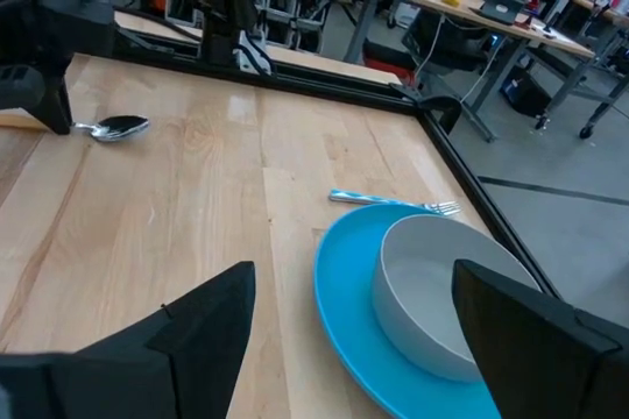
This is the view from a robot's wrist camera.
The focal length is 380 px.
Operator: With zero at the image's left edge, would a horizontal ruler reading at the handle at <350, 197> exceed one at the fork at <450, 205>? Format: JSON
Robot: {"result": "no"}
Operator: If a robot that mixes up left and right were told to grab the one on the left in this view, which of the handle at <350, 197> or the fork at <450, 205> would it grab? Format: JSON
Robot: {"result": "the fork"}
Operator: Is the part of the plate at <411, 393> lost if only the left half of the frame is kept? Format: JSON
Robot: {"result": "yes"}
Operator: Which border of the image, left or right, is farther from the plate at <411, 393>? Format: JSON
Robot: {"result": "left"}
